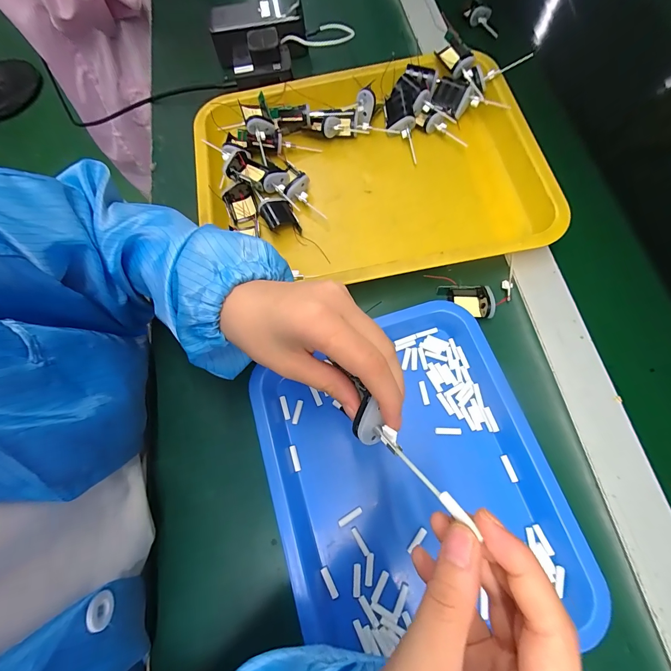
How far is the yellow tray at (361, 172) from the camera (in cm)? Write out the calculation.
Edge pixels: (197, 208), (538, 144)
Physical span ≈ 41.0 cm
Apparent span = sqrt((538 - 197)^2 + (208 - 144)^2) = 347 px
Focal length ≈ 340 px
Depth = focal length * physical span / apparent span = 340 * 41.0 / 347 = 40.2 cm
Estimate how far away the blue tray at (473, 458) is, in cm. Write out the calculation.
Edge pixels: (256, 367), (603, 637)
Physical span ≈ 38.0 cm
Apparent span = sqrt((603 - 256)^2 + (637 - 367)^2) = 440 px
Depth = focal length * physical span / apparent span = 340 * 38.0 / 440 = 29.4 cm
